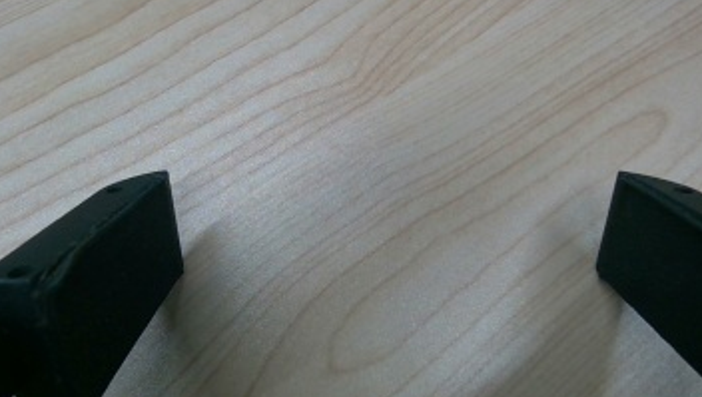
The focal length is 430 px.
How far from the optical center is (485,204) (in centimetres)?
10.5

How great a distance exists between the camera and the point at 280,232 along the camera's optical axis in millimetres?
103

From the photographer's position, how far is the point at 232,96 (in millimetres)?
116

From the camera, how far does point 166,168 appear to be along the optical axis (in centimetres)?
10.9

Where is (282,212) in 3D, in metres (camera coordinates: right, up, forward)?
(-0.016, -0.003, 0.104)

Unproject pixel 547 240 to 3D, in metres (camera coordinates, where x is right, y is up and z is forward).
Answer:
(0.046, -0.010, 0.102)

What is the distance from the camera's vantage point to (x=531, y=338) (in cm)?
9.4

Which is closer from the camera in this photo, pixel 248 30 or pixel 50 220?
pixel 50 220

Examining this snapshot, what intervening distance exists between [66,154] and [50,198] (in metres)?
0.01

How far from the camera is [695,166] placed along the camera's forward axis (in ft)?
0.35

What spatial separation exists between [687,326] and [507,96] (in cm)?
6.8

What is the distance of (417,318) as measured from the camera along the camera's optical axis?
95 mm

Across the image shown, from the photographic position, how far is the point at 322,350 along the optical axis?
0.09 meters

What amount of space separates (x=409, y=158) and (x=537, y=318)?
47 millimetres

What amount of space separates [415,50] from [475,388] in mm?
87

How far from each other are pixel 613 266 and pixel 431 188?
42 millimetres

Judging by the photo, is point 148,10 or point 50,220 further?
point 148,10

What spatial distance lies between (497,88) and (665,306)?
67mm

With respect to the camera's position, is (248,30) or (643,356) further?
(248,30)

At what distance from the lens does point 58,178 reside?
0.11 meters

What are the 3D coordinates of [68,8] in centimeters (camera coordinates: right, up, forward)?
(-8.4, 5.7, 12.7)
